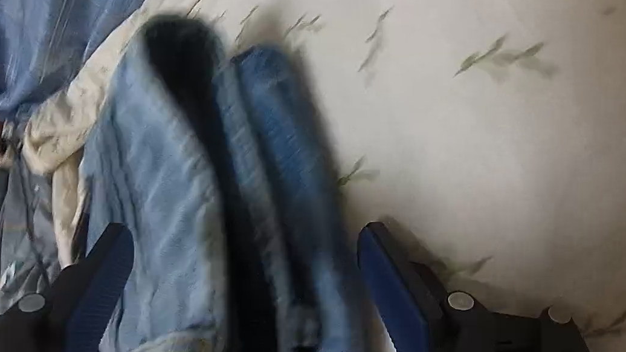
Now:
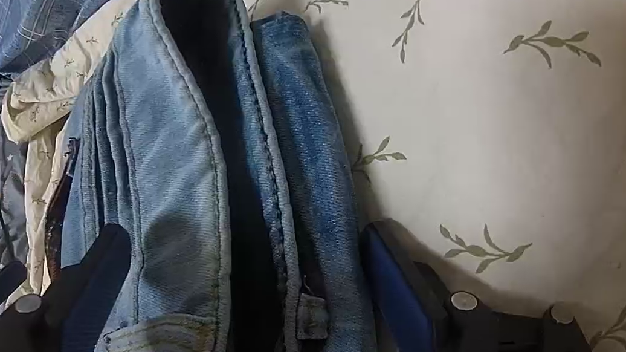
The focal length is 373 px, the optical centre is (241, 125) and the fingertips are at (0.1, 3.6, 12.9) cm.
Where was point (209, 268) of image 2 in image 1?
[209, 288]
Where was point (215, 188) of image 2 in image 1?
[210, 218]
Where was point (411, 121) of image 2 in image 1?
[380, 142]
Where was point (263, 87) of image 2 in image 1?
[248, 120]
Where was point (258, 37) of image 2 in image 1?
[240, 72]
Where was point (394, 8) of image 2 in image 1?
[359, 32]
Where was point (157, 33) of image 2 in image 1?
[149, 78]
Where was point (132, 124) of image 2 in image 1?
[135, 164]
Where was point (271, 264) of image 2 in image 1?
[263, 283]
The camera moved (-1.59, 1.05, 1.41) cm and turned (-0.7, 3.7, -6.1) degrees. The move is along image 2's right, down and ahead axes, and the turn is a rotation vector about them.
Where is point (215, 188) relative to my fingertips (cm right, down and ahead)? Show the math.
In image 1: (210, 218)
Lens distortion: small
With the camera's turn undone = (210, 218) rotated by (0.7, -3.7, 6.1) degrees = (176, 209)
Shift in x = 176 - 215 = -39 px
Pixels from centre = 176 - 241 = -65 px
Depth = (focal length * move right - pixels from centre * move ahead) / shift = (373 * (-1.59) - (-65) * 1.41) / (-39) = (-593.07 - (-91.65)) / (-39) = -501.42 / (-39) = 12.9 cm
Right of the camera = (x - centre x) * depth / focal length = (215 - 241) * 12.9 / 373 = -0.9 cm
Down from the camera = (y - centre y) * depth / focal length = (188 - 125) * 12.9 / 373 = 2.2 cm
From the fingertips = (right, down, depth) - fingertips = (-0.9, 2.2, 12.9) - (0.1, 3.6, 12.9) = (-1.0, -1.4, 0.0) cm
Between the fingers? maybe
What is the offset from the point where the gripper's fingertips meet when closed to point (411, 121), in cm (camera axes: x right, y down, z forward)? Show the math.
In image 1: (380, 142)
Lens distortion: too large to triangulate
Depth ≈ 11.2 cm
Right of the camera ≈ 5.5 cm
Down from the camera ≈ -0.2 cm
From the fingertips = (right, down, depth) - fingertips = (5.5, -0.2, 11.2) - (0.1, 3.6, 12.9) = (5.4, -3.8, -1.7) cm
Between the fingers? no
